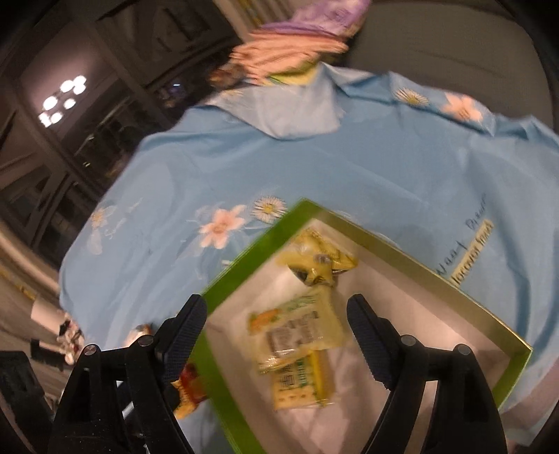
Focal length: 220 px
[request] Between the cracker pack @ <300, 384> and the yellow-and-dark packet @ <314, 260>, what's the distance?
[reply] ~12.5 centimetres
[request] Between point <273, 272> and the green box @ <252, 254>, what's the distance?
[reply] ~4.5 centimetres
[request] Between the pale corn packet @ <300, 324> and point <258, 68>, what's the distance?
[reply] ~64.8 centimetres
[request] Between point <320, 202> and point <266, 308>, what's the distance?
[reply] ~17.8 centimetres
